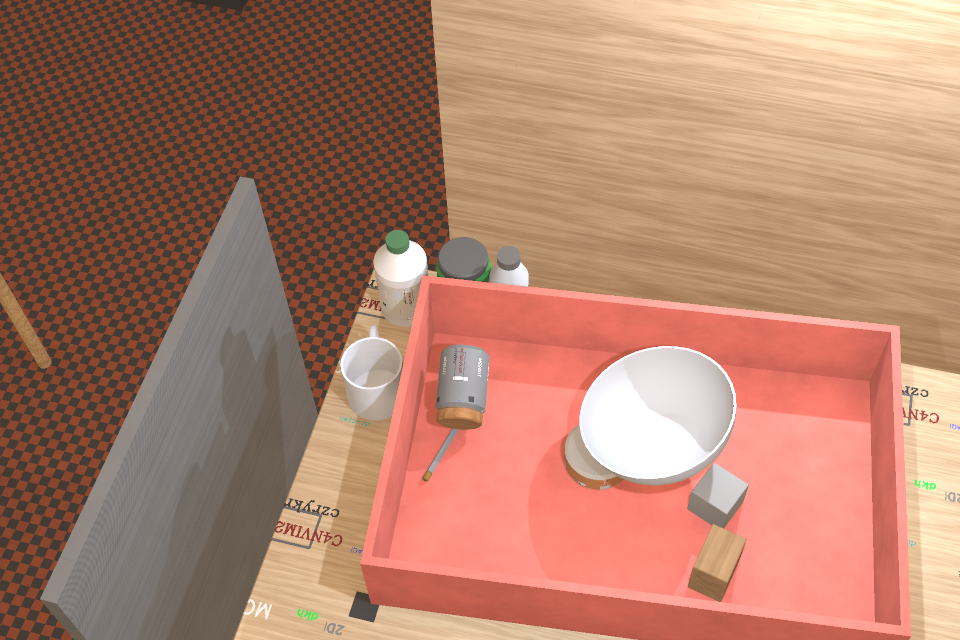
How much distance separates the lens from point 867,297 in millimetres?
2152

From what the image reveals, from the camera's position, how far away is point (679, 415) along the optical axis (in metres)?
1.583

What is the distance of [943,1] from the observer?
1622 mm

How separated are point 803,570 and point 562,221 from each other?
2.821 feet

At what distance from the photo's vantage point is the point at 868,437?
5.301 ft

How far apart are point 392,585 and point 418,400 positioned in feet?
0.907

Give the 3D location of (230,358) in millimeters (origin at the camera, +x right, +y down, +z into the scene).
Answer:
(-351, 54, 1783)

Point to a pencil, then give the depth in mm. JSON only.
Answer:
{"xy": [440, 454], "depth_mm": 1611}

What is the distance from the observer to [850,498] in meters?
1.569

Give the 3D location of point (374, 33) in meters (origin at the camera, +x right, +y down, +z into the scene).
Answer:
(-0.266, -0.722, 3.196)

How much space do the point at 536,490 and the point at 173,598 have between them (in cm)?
54.7

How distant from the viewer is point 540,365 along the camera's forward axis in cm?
169.0

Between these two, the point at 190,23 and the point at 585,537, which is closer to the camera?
the point at 585,537

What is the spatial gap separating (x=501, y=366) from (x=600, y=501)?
0.766ft

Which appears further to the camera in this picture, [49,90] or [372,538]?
[49,90]

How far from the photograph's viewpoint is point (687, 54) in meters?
1.808

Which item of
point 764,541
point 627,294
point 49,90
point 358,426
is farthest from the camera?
point 49,90

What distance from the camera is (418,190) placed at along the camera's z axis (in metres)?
2.907

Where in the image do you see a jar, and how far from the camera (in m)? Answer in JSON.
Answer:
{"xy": [462, 387], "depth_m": 1.587}
